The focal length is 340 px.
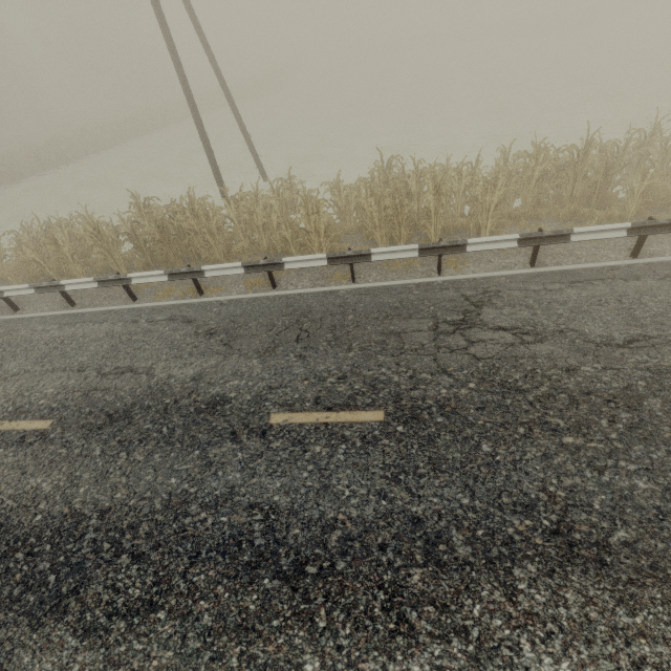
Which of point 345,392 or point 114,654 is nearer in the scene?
point 114,654

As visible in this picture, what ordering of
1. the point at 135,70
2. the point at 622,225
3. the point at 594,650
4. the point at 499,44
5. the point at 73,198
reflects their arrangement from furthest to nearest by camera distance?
1. the point at 135,70
2. the point at 499,44
3. the point at 73,198
4. the point at 622,225
5. the point at 594,650

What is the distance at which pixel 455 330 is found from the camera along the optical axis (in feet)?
20.0

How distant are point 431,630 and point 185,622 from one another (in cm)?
257

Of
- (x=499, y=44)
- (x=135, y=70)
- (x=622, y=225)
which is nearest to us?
(x=622, y=225)

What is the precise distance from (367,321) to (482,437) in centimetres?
306

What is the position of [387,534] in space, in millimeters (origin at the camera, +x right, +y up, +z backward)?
(598, -2288, -3863)

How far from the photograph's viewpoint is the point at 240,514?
14.1 ft

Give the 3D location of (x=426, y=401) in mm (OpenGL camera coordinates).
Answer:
(1368, -989, -5062)

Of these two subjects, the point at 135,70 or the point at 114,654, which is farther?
the point at 135,70

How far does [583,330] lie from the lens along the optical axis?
5609 millimetres

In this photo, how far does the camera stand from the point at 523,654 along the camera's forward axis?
302cm

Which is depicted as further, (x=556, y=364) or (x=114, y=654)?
(x=556, y=364)

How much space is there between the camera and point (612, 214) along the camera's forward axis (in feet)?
26.8

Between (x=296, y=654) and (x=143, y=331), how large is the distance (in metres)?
6.79

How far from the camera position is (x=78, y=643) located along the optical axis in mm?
3611

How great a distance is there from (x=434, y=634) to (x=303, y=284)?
691 cm

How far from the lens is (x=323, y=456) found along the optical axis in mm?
4672

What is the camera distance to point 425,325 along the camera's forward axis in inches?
249

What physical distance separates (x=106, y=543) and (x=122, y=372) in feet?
10.9

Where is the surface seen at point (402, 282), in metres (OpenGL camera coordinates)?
(1.51, 1.20, -7.62)

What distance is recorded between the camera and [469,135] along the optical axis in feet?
58.8
